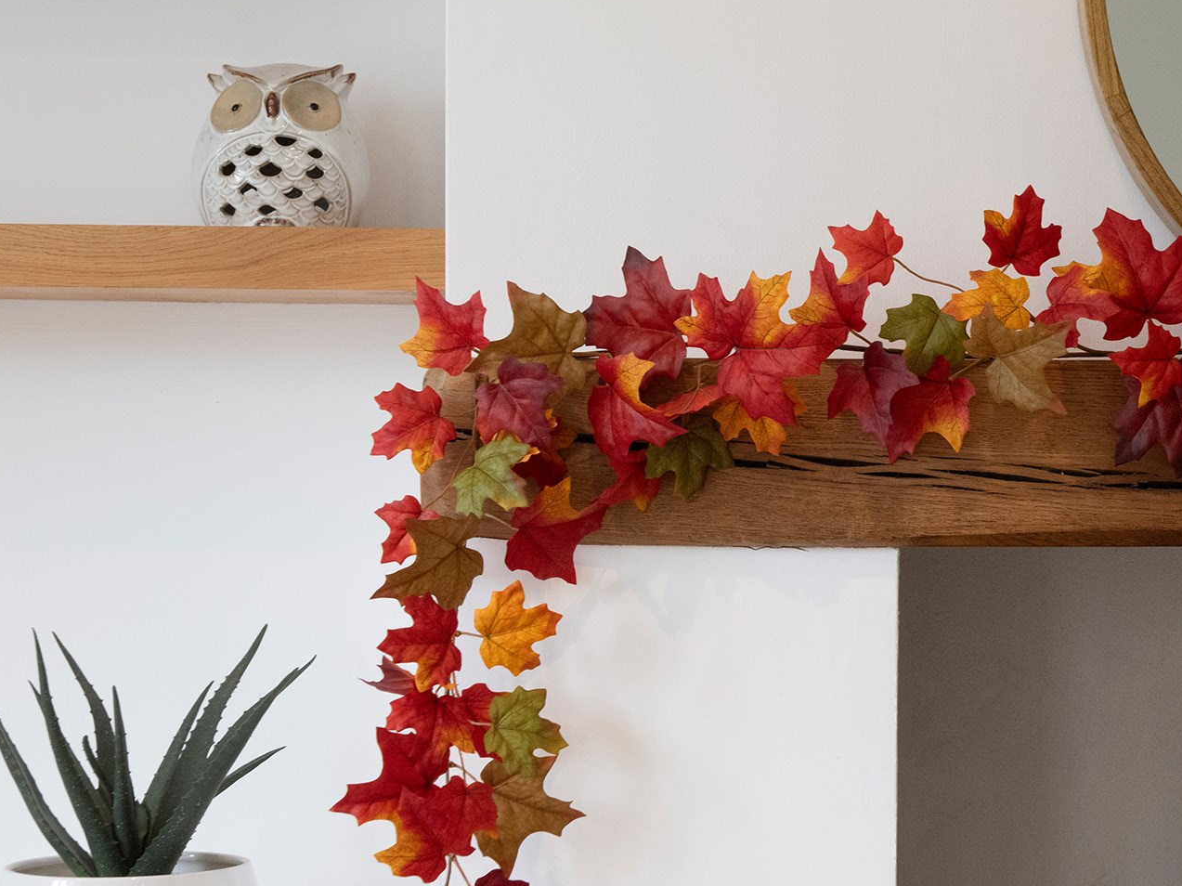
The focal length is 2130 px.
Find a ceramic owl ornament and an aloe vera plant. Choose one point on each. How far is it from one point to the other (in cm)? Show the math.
Ceramic owl ornament: pixel (281, 149), depth ≈ 151.3 cm
Aloe vera plant: pixel (109, 772), depth ≈ 148.6 cm
Offset in the image plane ≈ 45.4 cm
Depth offset = 151.3 - 148.6 = 2.7 cm
Distance = √(offset in the image plane² + depth offset²) = √(45.4² + 2.7²) = 45.5 cm
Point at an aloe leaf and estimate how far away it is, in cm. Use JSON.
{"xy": [19, 767], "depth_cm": 146.0}
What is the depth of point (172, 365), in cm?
164.9
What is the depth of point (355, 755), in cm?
164.8
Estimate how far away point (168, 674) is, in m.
1.649
